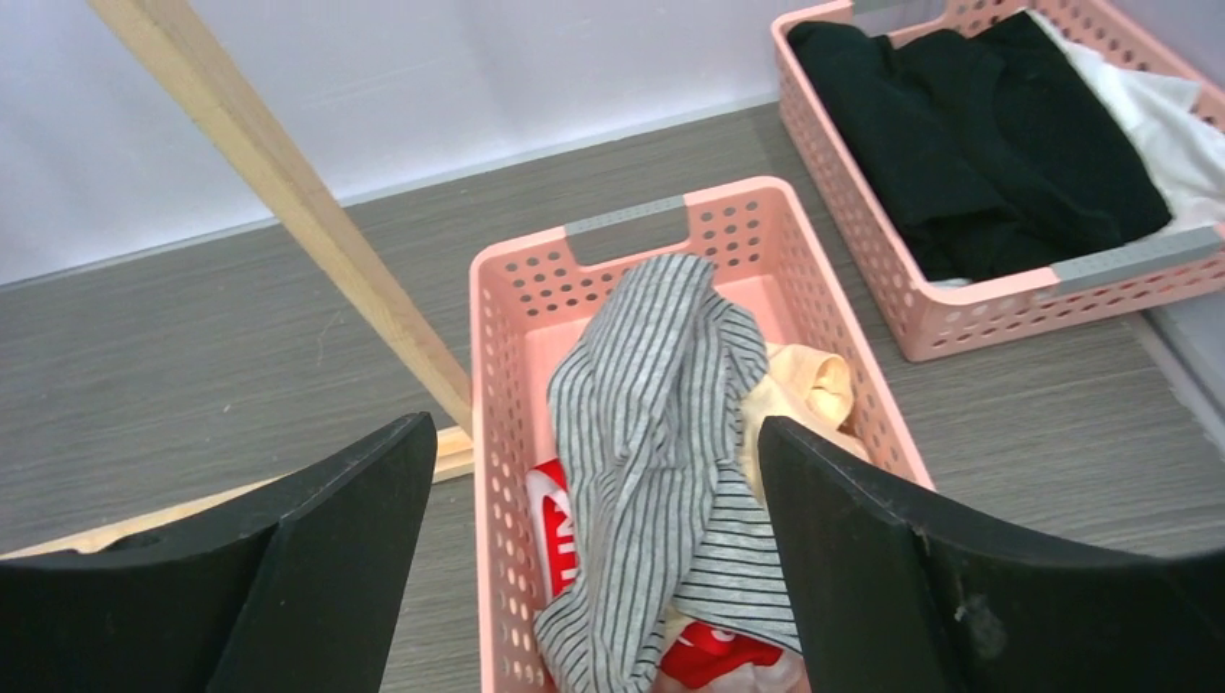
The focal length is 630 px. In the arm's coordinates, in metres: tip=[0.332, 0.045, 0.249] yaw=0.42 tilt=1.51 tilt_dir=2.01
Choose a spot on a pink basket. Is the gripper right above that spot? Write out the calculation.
Pink basket: at (946, 321)
Spot straight below the gripper: (678, 605)
Gap right in the image ≈ 0.160 m
Gap up in the image ≈ 0.148 m
Image right, in the arm's axes = (cos(yaw), sin(yaw)) = (cos(0.42), sin(0.42)) = (0.913, 0.408)
Image up, in the arm's axes = (-sin(yaw), cos(yaw)) = (-0.408, 0.913)
Move = gap right × image right + gap up × image up = 0.160 × (0.913, 0.408) + 0.148 × (-0.408, 0.913) = (0.086, 0.200) m
Target = tip + move = (0.332, 0.045) + (0.086, 0.200) = (0.418, 0.245) m
Distance to move = √(0.086² + 0.200²) = 0.218 m
Lined up (within 0.02 m)? 0.218 ≥ 0.02, so no
